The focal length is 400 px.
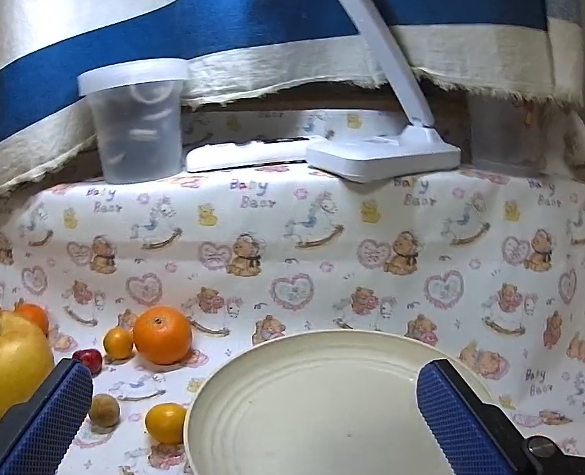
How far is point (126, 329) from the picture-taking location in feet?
1.032

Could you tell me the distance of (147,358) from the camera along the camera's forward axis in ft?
0.982

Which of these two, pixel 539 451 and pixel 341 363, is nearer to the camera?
pixel 539 451

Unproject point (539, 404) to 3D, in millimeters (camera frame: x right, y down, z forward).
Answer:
(217, 139, 268)

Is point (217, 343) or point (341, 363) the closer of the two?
point (341, 363)

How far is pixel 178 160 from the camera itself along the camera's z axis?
34.9cm

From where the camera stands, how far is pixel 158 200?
1.034ft

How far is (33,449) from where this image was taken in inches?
2.47

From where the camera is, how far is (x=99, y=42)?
331 millimetres

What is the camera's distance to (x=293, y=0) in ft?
1.110

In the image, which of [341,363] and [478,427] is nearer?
[478,427]

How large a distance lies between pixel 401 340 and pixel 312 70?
0.274 m

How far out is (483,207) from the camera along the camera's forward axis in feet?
1.017

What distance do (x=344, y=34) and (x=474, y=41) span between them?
0.158 m

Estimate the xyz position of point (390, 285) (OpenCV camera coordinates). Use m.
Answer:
(0.084, 0.040, 0.326)

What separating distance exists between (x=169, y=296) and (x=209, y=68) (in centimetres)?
21.0

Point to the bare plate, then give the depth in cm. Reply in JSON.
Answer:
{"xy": [338, 456], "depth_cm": 21.0}

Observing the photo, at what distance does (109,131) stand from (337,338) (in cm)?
26.3
